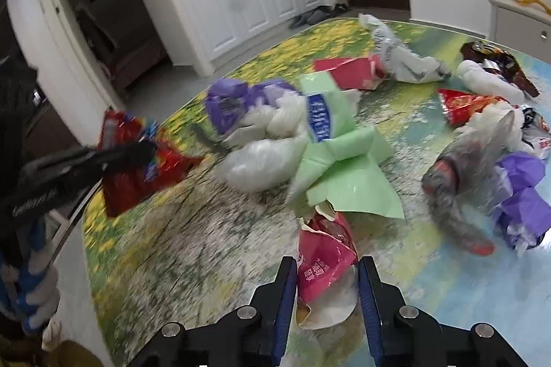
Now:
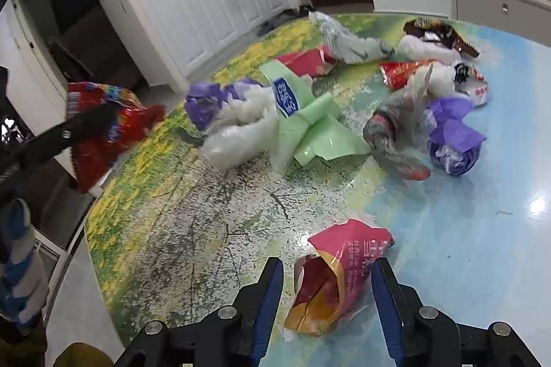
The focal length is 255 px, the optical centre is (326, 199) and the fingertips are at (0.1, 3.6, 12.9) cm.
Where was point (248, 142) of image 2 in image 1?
[277, 163]
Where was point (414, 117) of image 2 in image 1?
[481, 171]
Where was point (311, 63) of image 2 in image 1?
[358, 74]
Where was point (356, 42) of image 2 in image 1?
[411, 58]
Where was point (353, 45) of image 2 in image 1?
[408, 61]
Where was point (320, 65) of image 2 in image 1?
[368, 78]
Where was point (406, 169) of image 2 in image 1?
[471, 244]
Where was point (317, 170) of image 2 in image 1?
[360, 218]
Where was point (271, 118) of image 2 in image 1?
[305, 137]
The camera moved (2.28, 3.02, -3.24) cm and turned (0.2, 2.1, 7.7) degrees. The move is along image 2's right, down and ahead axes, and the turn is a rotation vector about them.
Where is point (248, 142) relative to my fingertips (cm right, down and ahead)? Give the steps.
Match in image 1: (277, 163)
Lens distortion: too large to triangulate
Depth: about 18.7 cm
Right of the camera: about -6.1 cm
Down from the camera: about -4.4 cm
From the fingertips = (right, down, depth) - fingertips = (-6.1, -4.4, 18.7) - (0.1, 3.6, 12.9) = (-6.2, -8.0, 5.8) cm
Is that point where the fingertips would close? no
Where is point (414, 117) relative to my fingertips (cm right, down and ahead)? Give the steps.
Match in image 1: (481, 171)
Lens distortion: too large to triangulate
Depth: about 17.2 cm
Right of the camera: about 6.5 cm
Down from the camera: about -6.0 cm
From the fingertips = (right, down, depth) - fingertips = (6.5, -6.0, 17.2) - (0.1, 3.6, 12.9) = (6.4, -9.6, 4.3) cm
Is that point where the fingertips would close? no
